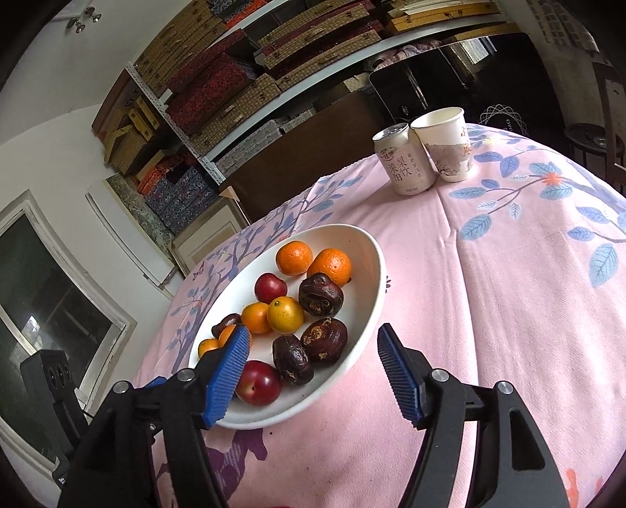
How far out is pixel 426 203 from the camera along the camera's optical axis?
0.880 ft

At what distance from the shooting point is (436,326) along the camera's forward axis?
0.517 feet

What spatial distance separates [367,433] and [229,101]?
1256 millimetres

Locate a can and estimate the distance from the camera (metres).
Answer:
[405, 164], 0.270 metres

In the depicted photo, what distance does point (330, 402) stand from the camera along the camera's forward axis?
164 mm

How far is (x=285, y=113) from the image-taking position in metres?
1.072

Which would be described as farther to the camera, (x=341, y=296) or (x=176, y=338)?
(x=176, y=338)

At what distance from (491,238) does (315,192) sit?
400 mm

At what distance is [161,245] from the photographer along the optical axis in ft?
4.596

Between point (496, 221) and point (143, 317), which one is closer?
point (496, 221)

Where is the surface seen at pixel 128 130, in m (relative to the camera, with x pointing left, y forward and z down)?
(1.184, 0.996, -0.867)

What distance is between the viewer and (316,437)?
14.6 centimetres

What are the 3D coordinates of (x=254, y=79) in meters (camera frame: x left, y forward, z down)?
(0.273, 0.826, -0.853)

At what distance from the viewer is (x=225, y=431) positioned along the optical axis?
0.190m

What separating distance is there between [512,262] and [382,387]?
138 millimetres

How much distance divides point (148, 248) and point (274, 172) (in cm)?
96.9

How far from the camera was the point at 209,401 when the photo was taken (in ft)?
0.215

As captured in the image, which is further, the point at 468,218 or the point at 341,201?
the point at 341,201
